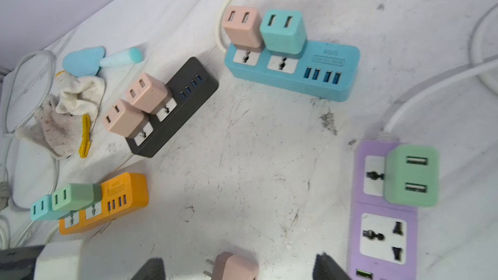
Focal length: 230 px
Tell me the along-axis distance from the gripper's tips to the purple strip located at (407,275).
Only counting the approach direction, the purple strip located at (407,275) is forward of the fingertip plane by 56 millimetres.
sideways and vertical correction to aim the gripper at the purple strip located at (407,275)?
Getting the TCP in line with the purple strip located at (407,275) takes 143 millimetres right and 90 millimetres down.
